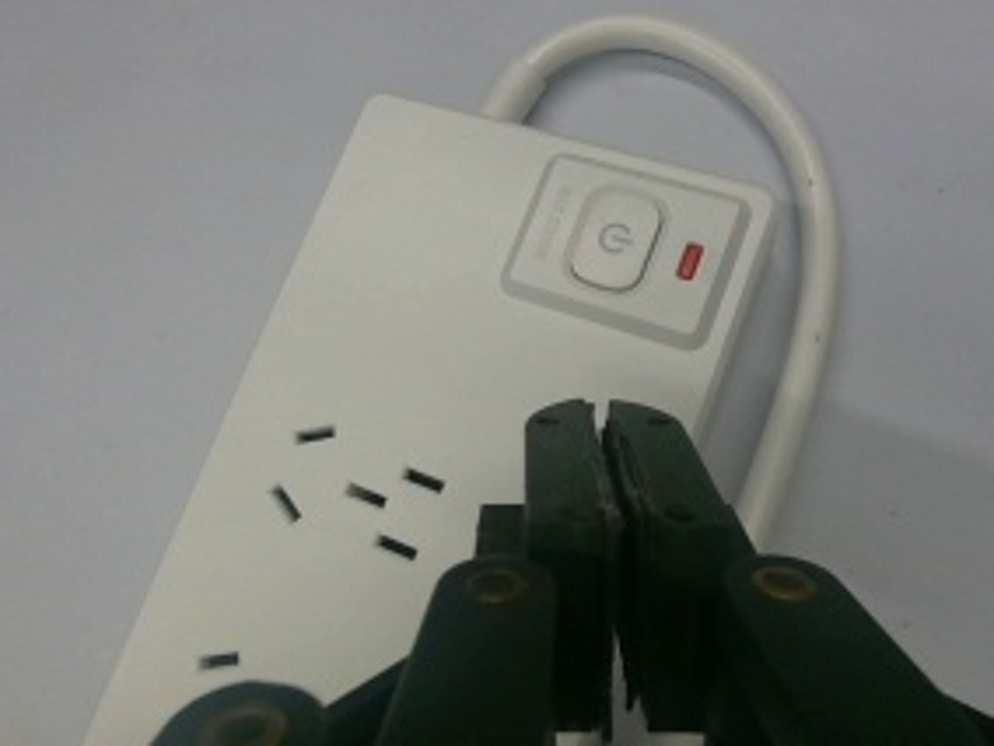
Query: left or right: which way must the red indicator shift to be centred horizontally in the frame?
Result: left
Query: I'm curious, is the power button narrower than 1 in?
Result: yes
